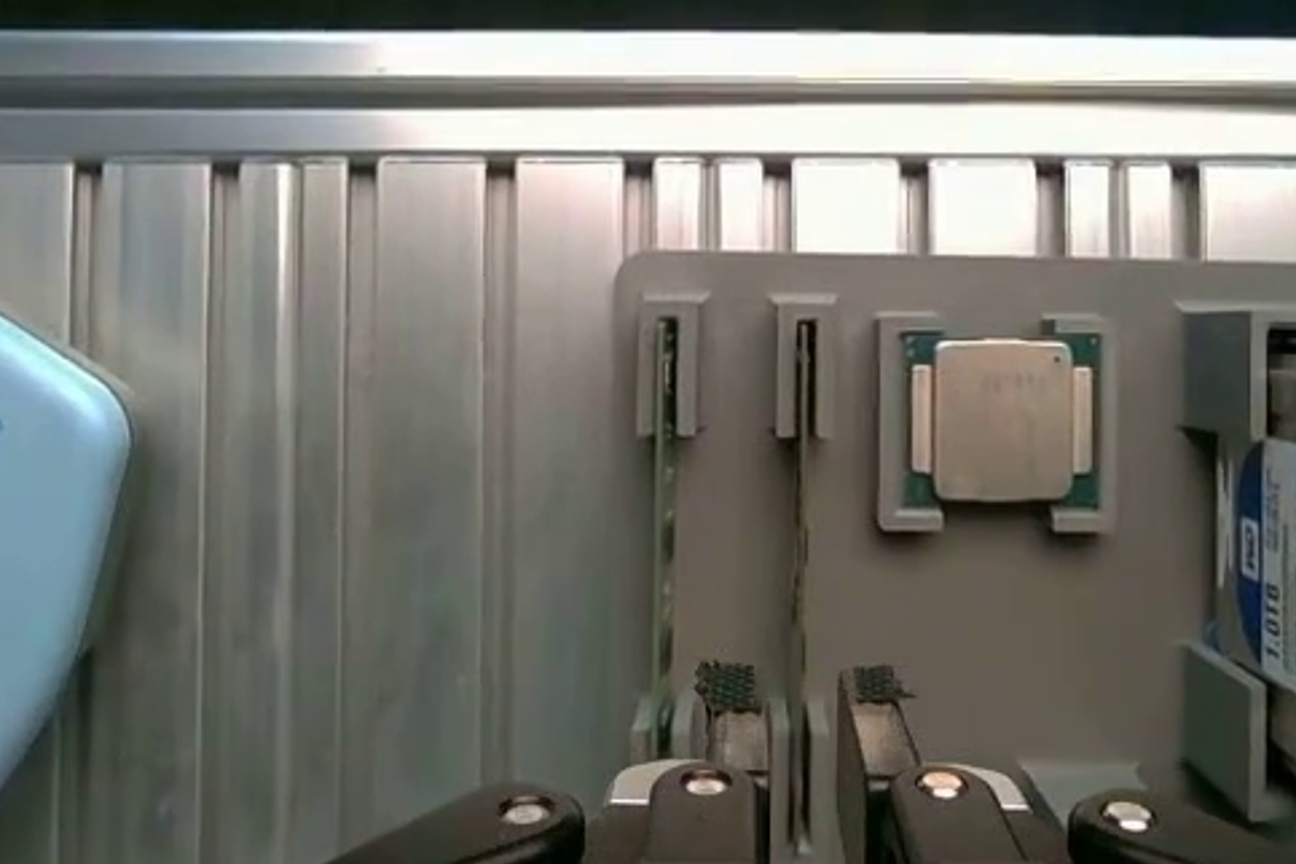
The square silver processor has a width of 0.037 meters.
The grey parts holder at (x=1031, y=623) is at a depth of 0.294 meters.
